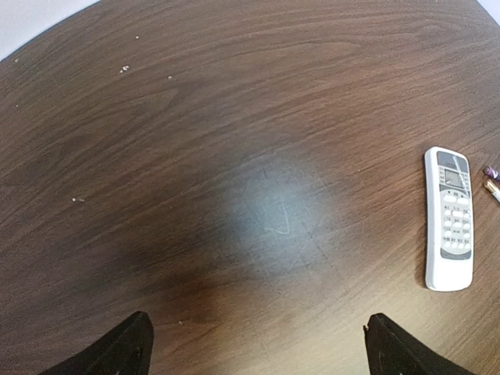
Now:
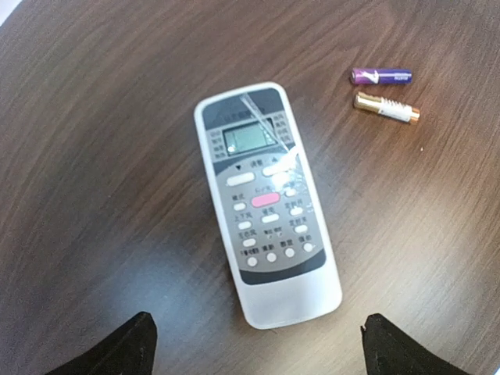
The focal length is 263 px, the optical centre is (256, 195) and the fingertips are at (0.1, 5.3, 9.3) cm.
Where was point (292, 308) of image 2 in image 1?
[454, 278]
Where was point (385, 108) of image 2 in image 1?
[497, 192]
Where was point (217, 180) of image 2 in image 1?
[440, 194]
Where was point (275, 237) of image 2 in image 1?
[456, 235]
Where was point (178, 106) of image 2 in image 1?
[412, 139]
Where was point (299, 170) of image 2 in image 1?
[469, 206]
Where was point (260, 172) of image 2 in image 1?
[456, 199]
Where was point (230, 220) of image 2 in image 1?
[442, 218]
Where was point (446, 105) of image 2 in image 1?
out of view
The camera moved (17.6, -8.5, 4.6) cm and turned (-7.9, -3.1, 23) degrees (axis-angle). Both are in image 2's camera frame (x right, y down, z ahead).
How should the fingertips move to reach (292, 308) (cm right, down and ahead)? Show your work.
In image 1: (454, 278)
Lens distortion: too large to triangulate
Depth by eye ≈ 12.8 cm
Right of the camera ≈ 1.9 cm
Down from the camera ≈ 5.9 cm
Offset = (right, down, depth) - fingertips = (1.9, 5.9, 12.8) - (0.1, 5.3, 9.3) = (1.8, 0.6, 3.5) cm
Would the fingertips close on that exact spot? no
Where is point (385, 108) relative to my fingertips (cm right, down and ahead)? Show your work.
In image 1: (497, 192)
Lens distortion: too large to triangulate
Depth by eye ≈ 14.2 cm
Right of the camera ≈ 7.9 cm
Down from the camera ≈ -5.3 cm
Offset = (right, down, depth) - fingertips = (7.9, -5.3, 14.2) - (0.1, 5.3, 9.3) = (7.8, -10.6, 4.9) cm
Would the fingertips close on that exact spot? no
